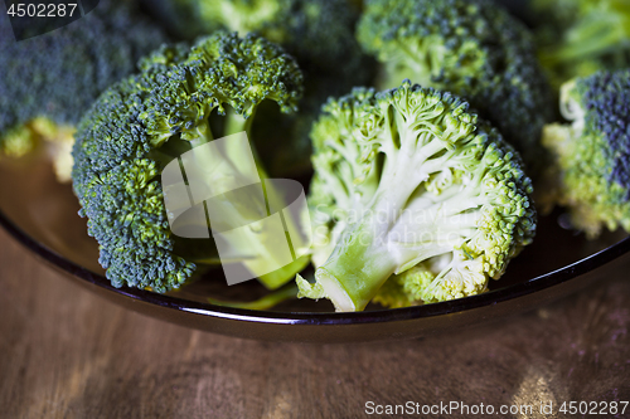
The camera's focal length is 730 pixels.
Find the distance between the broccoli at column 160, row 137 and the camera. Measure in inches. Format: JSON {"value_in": 6.6}
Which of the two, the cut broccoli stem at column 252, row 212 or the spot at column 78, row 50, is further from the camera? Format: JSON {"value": "spot at column 78, row 50"}
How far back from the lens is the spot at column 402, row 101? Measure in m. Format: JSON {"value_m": 0.174}
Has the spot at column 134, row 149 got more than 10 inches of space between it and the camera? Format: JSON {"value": false}
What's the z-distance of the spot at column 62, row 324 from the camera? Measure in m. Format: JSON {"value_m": 0.207}
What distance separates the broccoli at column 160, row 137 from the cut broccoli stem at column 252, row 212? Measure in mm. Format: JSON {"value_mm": 30}
